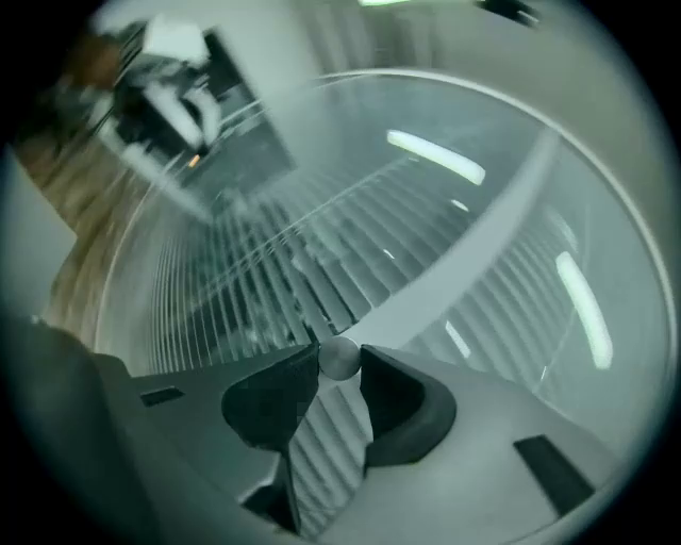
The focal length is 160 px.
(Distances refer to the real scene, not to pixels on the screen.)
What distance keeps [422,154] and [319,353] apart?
52.5cm

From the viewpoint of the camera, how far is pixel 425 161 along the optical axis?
35.2cm

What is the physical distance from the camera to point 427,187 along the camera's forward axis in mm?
309

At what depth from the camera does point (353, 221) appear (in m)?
0.305

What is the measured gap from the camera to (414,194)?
1.009 ft

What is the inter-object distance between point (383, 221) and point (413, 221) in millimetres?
56

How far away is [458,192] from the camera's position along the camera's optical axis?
292mm

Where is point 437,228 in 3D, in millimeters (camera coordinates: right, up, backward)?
(177, 76, -263)

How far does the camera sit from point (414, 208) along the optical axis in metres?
0.293

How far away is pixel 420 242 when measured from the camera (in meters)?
0.261

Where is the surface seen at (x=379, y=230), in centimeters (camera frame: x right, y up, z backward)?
(7.1, 7.3, -28.7)

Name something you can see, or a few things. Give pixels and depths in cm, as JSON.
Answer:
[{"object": "small round knob", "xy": [338, 358], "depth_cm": 8.8}]

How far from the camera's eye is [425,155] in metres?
0.363

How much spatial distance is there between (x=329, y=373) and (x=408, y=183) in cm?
38.4
